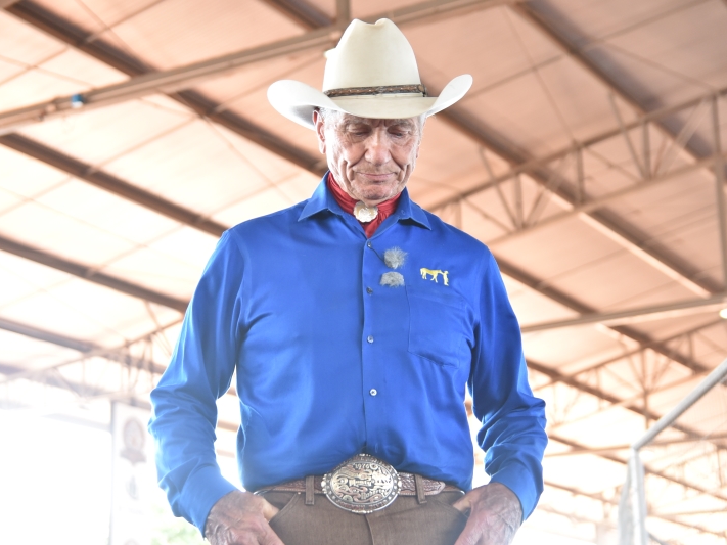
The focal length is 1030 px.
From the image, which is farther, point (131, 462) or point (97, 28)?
point (131, 462)

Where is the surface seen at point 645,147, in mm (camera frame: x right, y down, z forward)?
(3158, -1396, 11516)

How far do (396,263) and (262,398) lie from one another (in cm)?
35

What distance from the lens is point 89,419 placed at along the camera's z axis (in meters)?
19.8

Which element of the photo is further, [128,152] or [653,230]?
[653,230]

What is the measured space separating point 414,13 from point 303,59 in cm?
258

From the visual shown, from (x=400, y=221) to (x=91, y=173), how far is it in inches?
381

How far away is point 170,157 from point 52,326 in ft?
18.2

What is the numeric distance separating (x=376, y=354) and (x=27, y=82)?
8450 millimetres

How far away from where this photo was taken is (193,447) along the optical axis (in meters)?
1.78

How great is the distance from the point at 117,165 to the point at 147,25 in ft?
8.01

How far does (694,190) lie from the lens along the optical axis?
13.1m

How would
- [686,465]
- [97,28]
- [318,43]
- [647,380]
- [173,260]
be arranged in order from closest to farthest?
[686,465] < [318,43] < [97,28] < [173,260] < [647,380]

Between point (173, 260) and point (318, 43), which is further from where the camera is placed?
point (173, 260)

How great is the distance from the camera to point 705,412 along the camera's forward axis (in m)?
3.87

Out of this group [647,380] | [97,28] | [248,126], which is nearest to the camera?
[97,28]

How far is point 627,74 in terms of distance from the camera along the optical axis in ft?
35.1

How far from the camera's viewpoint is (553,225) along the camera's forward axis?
526 inches

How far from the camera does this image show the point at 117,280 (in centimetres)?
1404

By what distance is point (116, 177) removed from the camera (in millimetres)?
11357

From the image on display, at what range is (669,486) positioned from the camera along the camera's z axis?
4404 mm

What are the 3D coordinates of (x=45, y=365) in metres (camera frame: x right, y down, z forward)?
(-5.26, 1.54, 17.10)

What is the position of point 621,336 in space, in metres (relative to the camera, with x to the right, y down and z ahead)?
(4.51, 1.13, 18.01)
